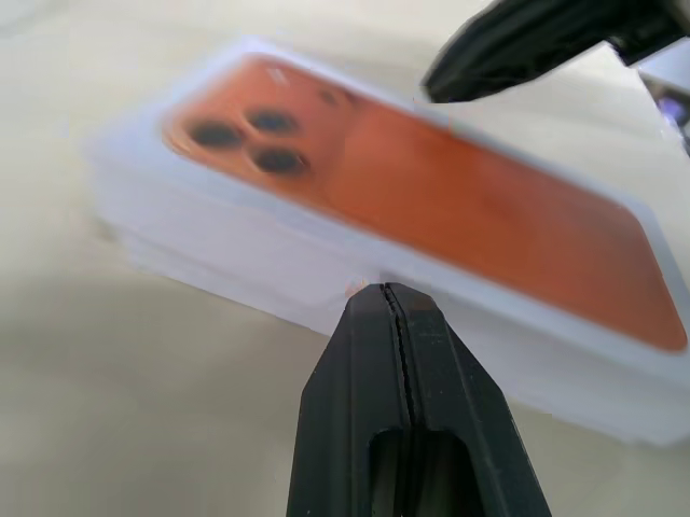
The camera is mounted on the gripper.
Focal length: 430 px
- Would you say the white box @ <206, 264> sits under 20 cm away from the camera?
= Yes
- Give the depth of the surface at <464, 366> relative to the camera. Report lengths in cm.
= 6.6
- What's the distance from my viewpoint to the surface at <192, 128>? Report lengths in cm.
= 10.8
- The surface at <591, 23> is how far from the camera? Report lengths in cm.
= 13.2
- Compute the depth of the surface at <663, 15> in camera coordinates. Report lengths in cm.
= 13.0
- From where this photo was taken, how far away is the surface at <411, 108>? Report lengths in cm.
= 14.8
